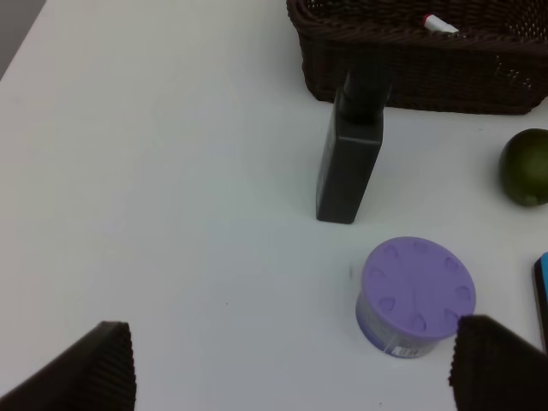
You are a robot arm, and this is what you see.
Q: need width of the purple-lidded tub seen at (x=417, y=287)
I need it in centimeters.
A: approx. 8.4cm
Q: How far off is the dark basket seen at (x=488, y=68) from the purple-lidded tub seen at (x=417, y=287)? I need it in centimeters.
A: approx. 23.4cm
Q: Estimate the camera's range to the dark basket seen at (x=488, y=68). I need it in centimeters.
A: approx. 47.0cm
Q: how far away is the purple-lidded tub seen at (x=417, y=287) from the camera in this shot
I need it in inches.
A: approx. 13.8in
